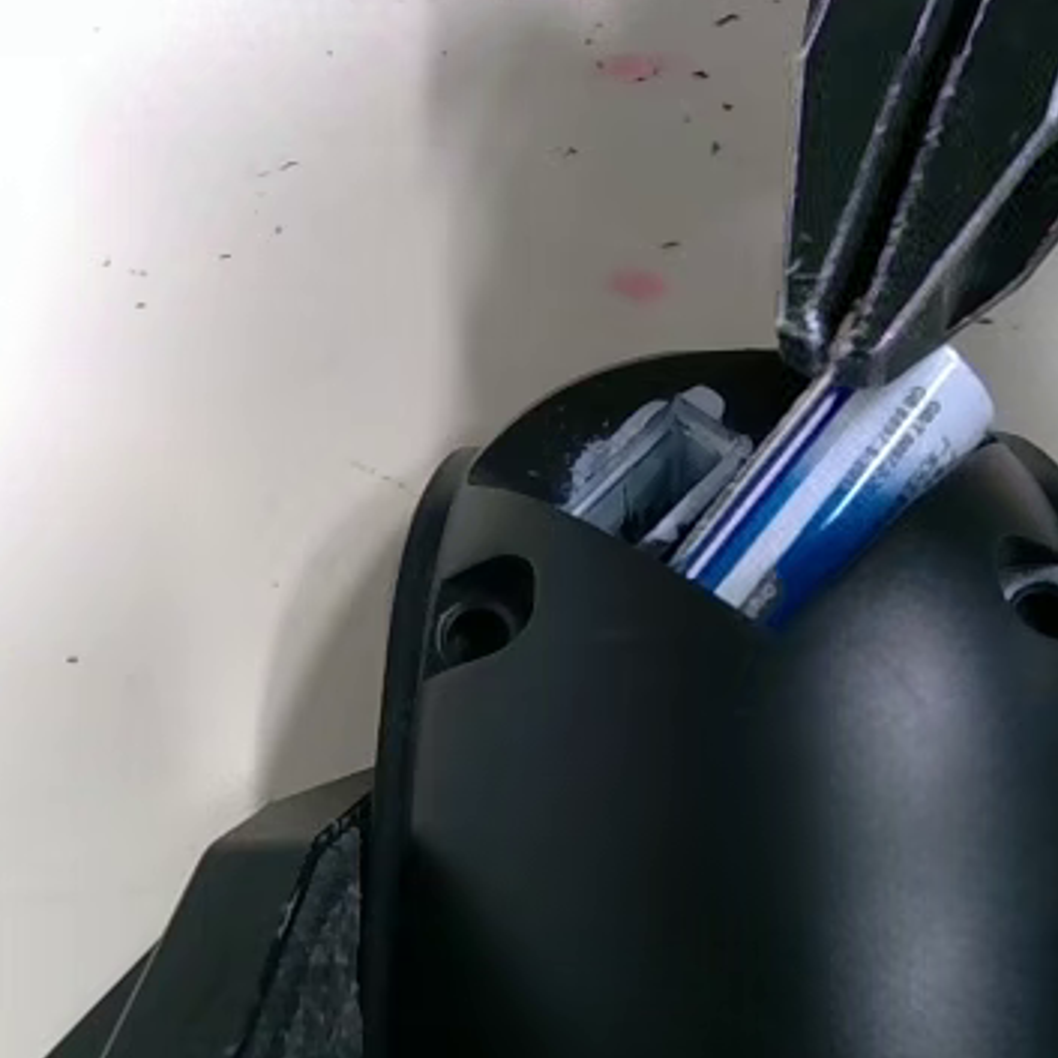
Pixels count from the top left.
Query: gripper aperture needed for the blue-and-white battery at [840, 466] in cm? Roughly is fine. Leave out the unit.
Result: 1
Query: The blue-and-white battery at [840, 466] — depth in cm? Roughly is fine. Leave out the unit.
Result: 8
